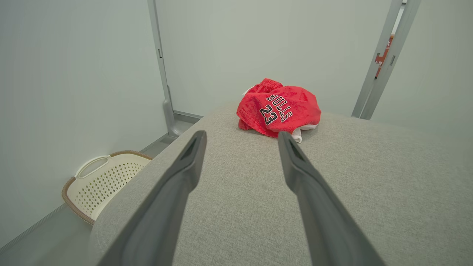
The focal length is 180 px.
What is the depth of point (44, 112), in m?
0.455
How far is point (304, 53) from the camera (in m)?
0.736
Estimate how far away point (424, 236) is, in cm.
20.9
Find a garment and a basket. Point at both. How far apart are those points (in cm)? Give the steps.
Garment: at (279, 109), depth ≈ 36.7 cm
Basket: at (103, 181), depth ≈ 63.4 cm
Gap across the image ≈ 61.2 cm
Depth gap = 63.4 − 36.7 = 26.7 cm
Distance = √(gap across the image² + depth gap²) = √(61.2² + 26.7²) = 66.8 cm
